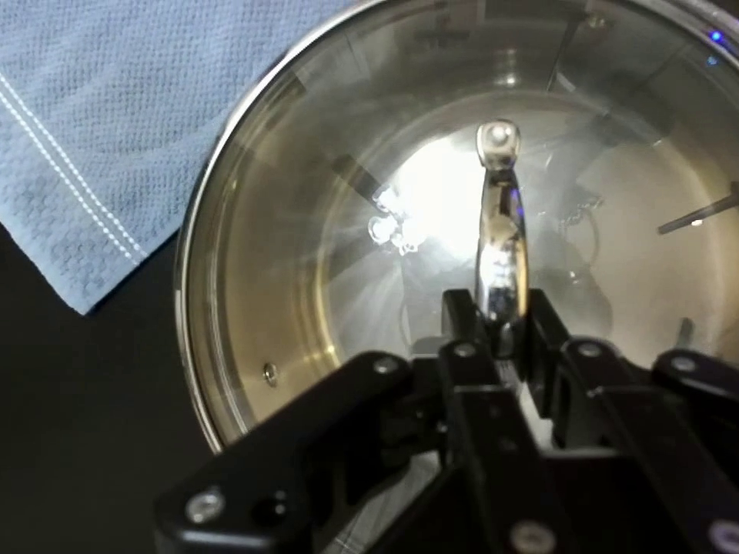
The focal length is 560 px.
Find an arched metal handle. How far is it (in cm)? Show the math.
Position in the image: (500, 260)
Edge pixels: (479, 239), (526, 239)
Span in the image = 526 - 479 = 47 px
Physical span: about 1.3 cm
Distance from the camera = focal length * physical span / span in the image = 560 * 1.3 / 47 = 15.5 cm
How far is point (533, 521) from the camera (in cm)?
7.1
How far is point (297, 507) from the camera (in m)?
0.086
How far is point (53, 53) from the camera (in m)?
0.365
